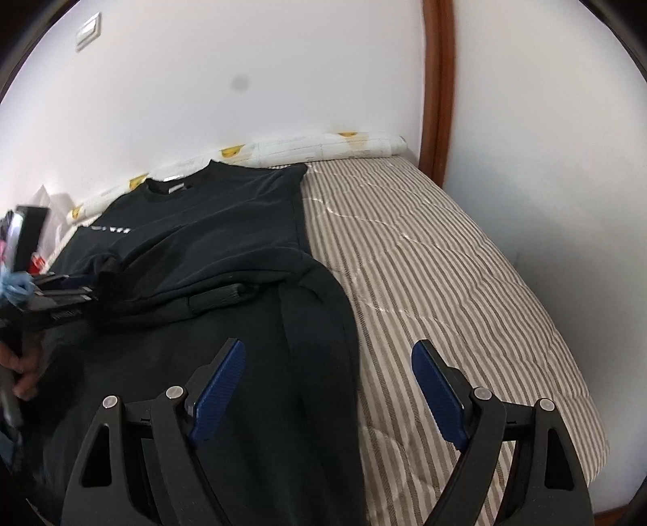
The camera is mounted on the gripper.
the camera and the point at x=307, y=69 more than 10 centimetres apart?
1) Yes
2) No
1) Yes
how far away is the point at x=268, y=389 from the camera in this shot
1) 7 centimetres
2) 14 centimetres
2) 14 centimetres
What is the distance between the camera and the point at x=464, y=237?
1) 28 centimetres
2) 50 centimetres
1) 28 centimetres
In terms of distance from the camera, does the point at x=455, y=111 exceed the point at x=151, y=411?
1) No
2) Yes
2) Yes
